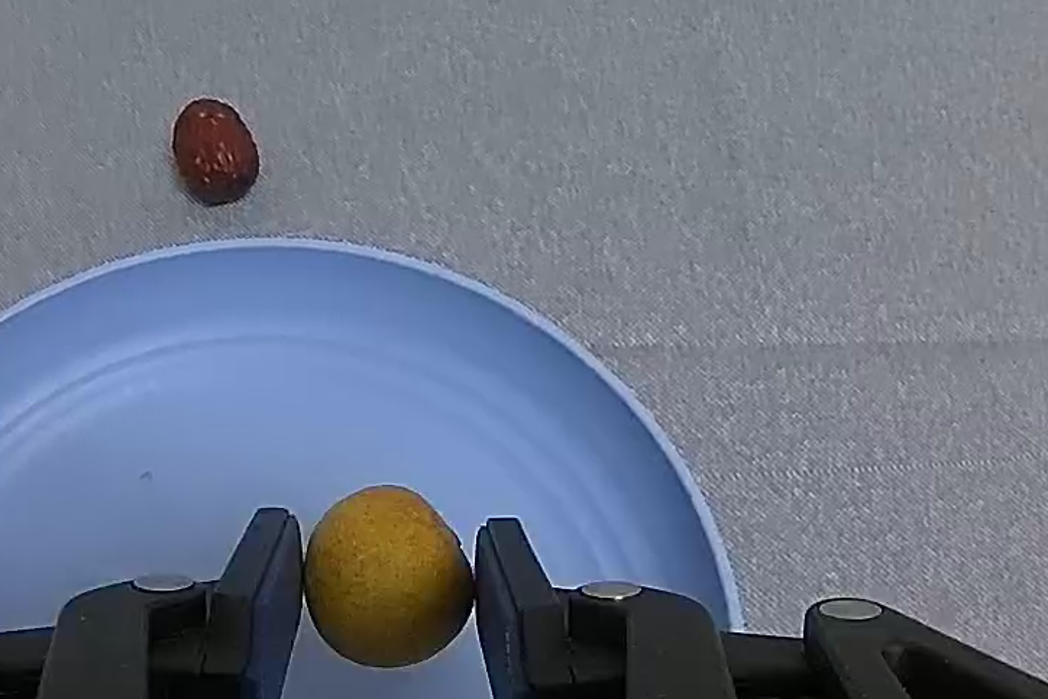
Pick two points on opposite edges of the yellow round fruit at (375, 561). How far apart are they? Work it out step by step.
Actual span ≈ 2.4 cm
Endpoints: (344, 498), (426, 661)
Span in the image = √((426 - 344)² + (661 - 498)²) = 182 px
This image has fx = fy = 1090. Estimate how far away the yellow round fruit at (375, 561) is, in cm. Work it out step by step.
Distance = focal length × actual span / span in the image = 1090 × 2.4 / 182 = 14.4 cm
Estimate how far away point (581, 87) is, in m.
0.311
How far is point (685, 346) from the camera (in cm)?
25.8
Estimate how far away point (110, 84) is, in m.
0.325
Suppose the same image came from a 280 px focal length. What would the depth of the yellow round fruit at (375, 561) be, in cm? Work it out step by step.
Distance = focal length × actual span / span in the image = 280 × 2.4 / 182 = 3.7 cm
